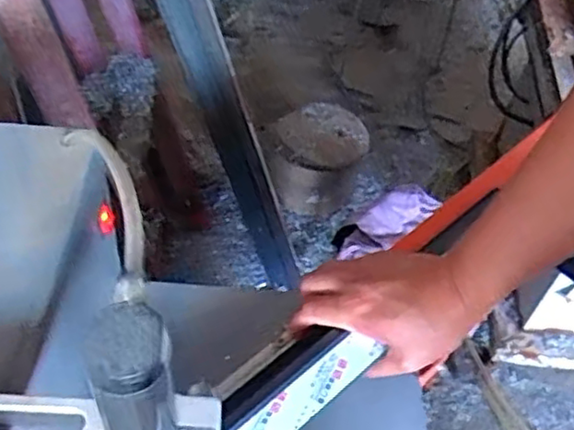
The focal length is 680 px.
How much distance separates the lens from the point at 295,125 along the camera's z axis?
1.746 meters

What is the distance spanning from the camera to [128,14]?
1.266 metres

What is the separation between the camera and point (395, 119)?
2.100 metres

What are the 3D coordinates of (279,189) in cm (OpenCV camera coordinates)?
(-1.9, -6.5, 171.8)

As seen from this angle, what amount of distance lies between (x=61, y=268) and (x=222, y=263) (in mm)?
1199

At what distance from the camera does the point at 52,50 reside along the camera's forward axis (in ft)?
2.700

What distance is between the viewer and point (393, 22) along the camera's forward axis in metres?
2.365

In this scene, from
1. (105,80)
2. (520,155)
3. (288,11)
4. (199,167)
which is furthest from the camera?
(288,11)

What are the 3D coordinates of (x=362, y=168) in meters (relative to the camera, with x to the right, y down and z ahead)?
(0.213, -0.133, 1.911)

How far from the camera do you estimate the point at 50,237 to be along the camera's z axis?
46.2 centimetres

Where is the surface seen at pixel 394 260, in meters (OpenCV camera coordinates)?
(0.097, 0.041, 0.606)

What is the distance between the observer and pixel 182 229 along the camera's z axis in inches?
66.21

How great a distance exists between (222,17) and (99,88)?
1.220 meters

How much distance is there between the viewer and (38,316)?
0.427 m

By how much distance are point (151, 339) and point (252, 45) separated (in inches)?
85.11

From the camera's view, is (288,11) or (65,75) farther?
(288,11)

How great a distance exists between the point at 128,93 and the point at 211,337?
761mm

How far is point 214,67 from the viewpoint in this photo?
1217 millimetres

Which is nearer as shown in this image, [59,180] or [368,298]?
[59,180]

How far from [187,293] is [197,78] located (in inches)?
25.17

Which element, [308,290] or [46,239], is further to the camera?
[308,290]

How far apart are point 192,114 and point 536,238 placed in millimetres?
1488

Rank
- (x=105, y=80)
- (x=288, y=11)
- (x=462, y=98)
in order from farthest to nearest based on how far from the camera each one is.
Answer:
(x=288, y=11), (x=462, y=98), (x=105, y=80)
